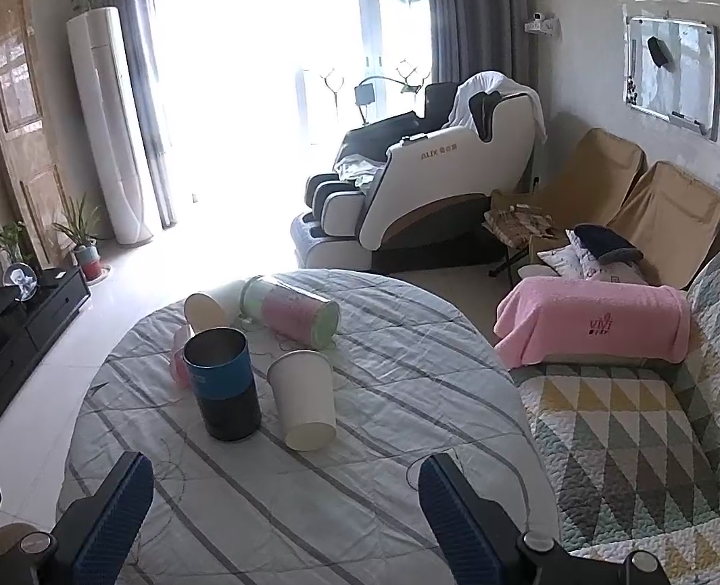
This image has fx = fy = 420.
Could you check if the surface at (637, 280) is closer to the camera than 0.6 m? No
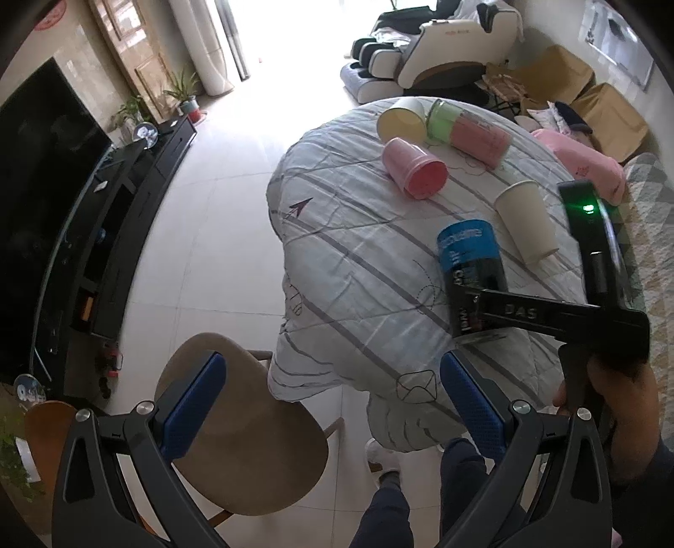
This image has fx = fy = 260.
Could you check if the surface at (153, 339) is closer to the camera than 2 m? Yes
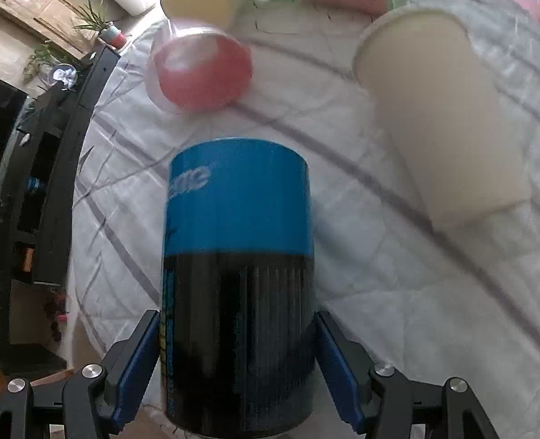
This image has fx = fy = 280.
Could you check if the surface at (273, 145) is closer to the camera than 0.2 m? Yes
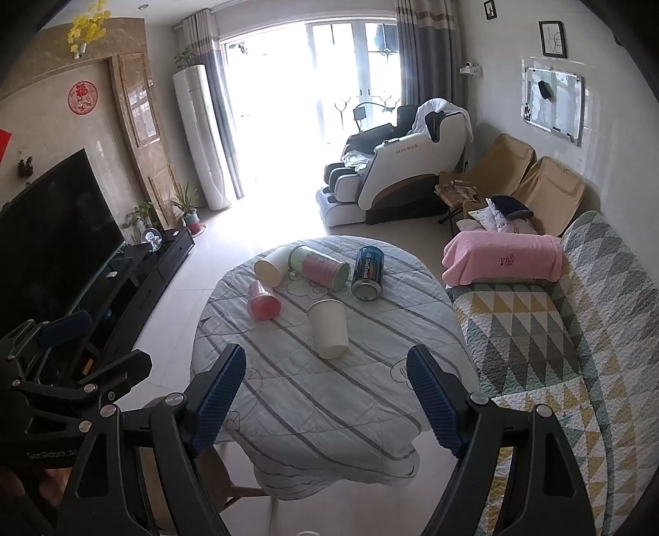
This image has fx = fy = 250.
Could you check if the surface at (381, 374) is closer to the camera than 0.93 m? Yes
